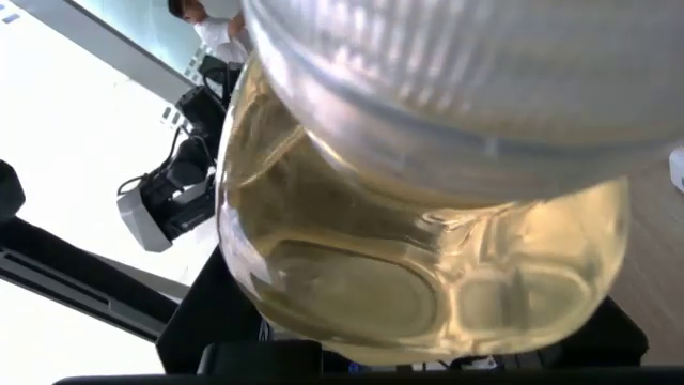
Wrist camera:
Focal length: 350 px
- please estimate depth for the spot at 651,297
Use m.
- 0.320 m
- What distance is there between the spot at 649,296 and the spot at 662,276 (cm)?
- 2.3 cm
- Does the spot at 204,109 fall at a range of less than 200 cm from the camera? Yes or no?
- yes
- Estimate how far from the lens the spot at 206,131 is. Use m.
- 0.634 m
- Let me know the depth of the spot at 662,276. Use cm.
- 32.4 cm
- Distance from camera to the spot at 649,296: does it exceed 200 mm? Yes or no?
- yes
